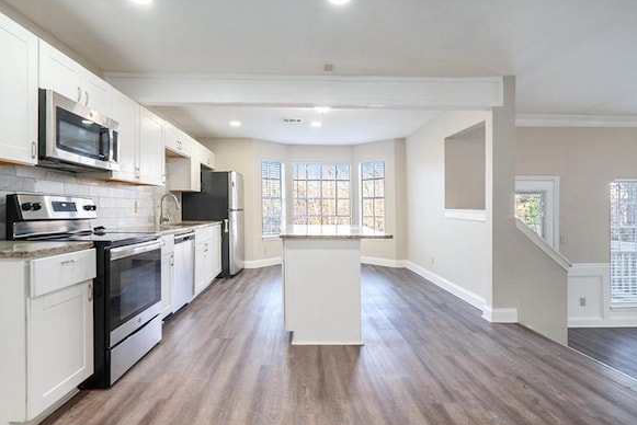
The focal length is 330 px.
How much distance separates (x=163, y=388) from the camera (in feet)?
6.93

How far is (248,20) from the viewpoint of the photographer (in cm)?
235

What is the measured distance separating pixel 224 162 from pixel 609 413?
6.04 metres

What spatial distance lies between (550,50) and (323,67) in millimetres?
1987

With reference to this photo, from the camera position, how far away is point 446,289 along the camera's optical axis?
4.68m

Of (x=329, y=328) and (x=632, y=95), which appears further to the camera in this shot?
(x=632, y=95)

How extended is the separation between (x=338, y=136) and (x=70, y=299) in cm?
509

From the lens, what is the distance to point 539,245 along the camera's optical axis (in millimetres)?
3532

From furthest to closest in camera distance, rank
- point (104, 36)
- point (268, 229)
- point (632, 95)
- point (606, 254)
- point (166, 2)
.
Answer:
point (268, 229) > point (606, 254) > point (632, 95) > point (104, 36) > point (166, 2)

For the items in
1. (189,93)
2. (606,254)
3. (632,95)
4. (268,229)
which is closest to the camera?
(189,93)

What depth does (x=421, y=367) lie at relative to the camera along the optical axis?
242 centimetres

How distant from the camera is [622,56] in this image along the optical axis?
302 cm

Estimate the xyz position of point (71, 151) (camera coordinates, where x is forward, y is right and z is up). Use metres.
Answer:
(2.18, -1.66, 0.41)

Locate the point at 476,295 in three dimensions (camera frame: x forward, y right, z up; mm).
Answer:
(3959, 1896, -995)

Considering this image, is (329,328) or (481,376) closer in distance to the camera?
(481,376)

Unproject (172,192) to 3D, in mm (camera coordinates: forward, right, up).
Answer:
(4966, -2225, 309)

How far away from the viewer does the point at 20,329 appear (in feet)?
5.16

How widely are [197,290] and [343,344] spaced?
219 centimetres

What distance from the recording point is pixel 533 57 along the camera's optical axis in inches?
118

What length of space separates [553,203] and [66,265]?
5.94 metres

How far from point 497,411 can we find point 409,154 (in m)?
4.97

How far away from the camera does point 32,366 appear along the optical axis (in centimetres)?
161

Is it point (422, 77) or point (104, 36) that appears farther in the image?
point (422, 77)
